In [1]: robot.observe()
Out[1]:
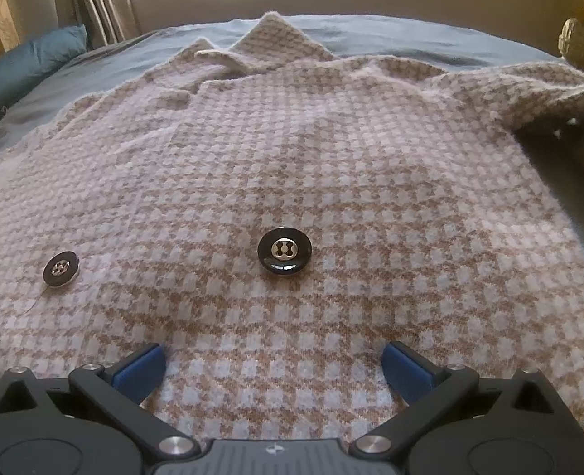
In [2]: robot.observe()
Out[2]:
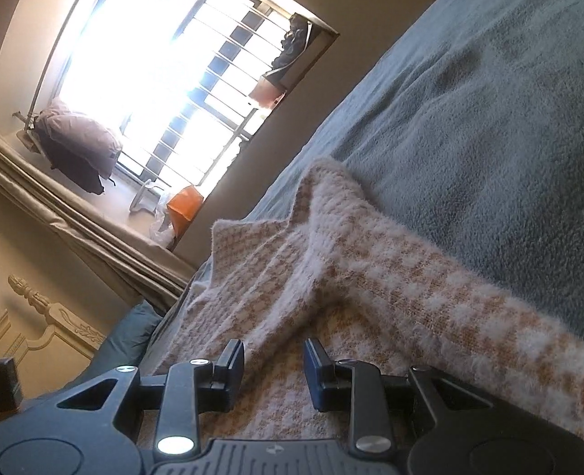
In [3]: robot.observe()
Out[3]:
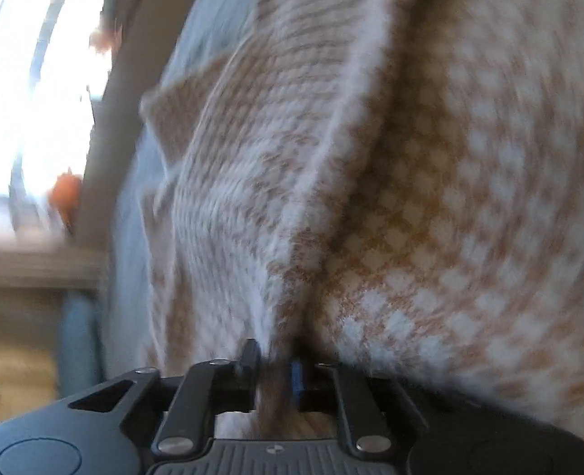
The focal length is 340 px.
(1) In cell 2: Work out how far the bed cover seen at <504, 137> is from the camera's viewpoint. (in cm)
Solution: 12.7 cm
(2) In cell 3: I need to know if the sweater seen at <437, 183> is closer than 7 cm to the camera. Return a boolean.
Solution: false
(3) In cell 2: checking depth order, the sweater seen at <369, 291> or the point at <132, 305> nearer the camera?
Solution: the sweater seen at <369, 291>
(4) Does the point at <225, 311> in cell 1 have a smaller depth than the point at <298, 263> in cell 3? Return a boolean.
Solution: false
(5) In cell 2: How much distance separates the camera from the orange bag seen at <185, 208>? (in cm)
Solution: 174.8 cm
